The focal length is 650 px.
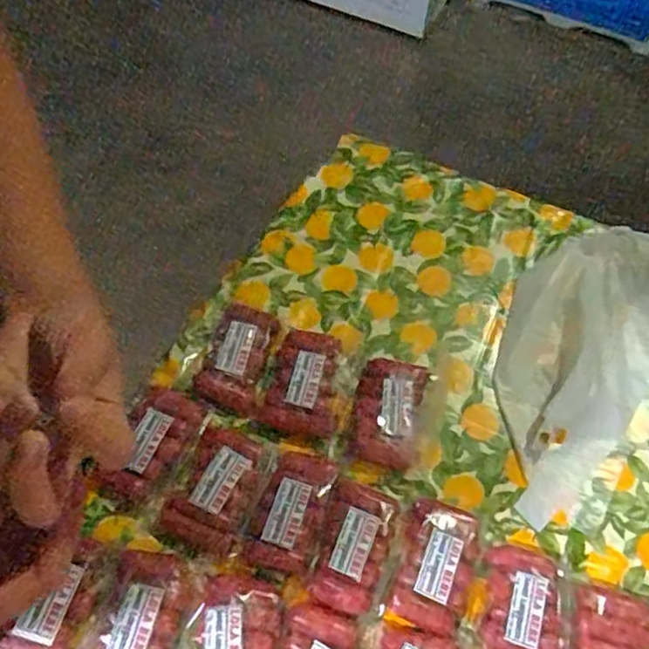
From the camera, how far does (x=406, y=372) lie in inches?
31.45

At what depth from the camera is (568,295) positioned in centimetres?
86.6

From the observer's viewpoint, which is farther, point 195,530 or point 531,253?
point 531,253

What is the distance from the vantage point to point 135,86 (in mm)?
956

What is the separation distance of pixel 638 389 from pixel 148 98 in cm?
78.8

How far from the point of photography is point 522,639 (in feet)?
2.186

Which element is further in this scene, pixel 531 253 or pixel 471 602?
pixel 531 253

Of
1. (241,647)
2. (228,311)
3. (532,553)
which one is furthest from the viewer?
(228,311)

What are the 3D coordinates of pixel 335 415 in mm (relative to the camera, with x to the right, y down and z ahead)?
(13, 108, 770)

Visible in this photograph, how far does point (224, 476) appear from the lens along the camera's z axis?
734mm

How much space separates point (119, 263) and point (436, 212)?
0.447 meters

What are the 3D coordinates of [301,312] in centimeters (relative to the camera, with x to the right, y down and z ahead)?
(-3.1, -1.6, 86.1)

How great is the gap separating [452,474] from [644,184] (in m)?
0.985

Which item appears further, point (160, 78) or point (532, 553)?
point (160, 78)

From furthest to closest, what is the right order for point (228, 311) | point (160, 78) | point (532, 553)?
point (160, 78) > point (228, 311) > point (532, 553)

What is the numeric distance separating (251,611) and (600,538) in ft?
1.305

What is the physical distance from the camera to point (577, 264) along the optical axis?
886 millimetres

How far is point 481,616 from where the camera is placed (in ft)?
2.256

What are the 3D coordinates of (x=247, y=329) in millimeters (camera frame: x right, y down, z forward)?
(-96, 6, 807)

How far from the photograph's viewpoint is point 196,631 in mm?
669

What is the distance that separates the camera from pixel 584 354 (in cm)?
83.3

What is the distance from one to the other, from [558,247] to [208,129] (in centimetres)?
53.6

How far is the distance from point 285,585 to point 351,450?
0.543 ft
